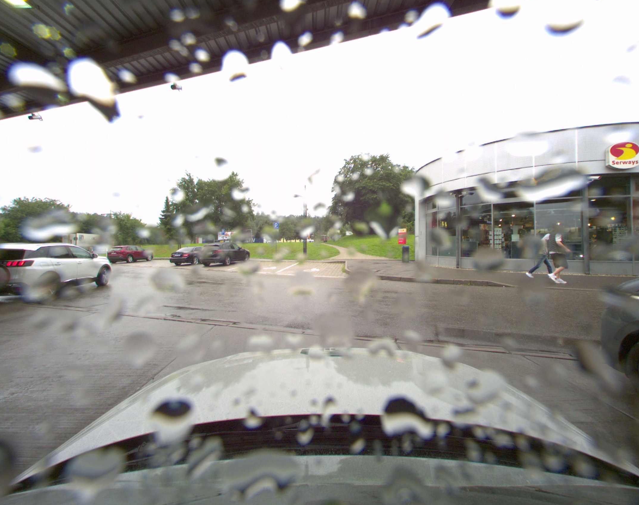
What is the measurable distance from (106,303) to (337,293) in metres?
6.11

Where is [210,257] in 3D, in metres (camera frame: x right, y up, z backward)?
(-7.46, -0.29, -19.89)

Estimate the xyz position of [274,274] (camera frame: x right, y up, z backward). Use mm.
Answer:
(-2202, -1032, -14282)

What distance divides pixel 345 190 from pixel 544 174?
31651 millimetres

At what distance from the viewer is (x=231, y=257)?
21.2 meters

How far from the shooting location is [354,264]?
16094 millimetres

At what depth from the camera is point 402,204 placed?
42421 mm

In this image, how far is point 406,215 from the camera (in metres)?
40.8

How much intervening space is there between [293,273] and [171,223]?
132 ft

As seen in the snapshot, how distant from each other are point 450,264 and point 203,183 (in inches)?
1792

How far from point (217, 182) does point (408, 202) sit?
3376 centimetres

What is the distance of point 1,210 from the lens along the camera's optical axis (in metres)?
52.4

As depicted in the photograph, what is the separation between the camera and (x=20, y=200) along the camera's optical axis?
54851mm

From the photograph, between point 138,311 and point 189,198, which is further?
point 189,198

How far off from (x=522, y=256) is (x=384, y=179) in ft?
107

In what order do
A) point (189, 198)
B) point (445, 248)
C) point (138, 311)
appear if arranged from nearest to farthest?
1. point (138, 311)
2. point (445, 248)
3. point (189, 198)

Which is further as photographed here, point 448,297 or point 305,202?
point 305,202

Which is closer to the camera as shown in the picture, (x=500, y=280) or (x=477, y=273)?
(x=500, y=280)

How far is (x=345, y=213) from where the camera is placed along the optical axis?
50.3 metres

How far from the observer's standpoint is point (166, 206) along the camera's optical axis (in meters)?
47.4

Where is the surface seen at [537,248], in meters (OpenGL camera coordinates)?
(7.75, 0.15, -10.27)

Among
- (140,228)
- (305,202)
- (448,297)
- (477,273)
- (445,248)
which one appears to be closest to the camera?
(448,297)

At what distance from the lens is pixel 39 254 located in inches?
316
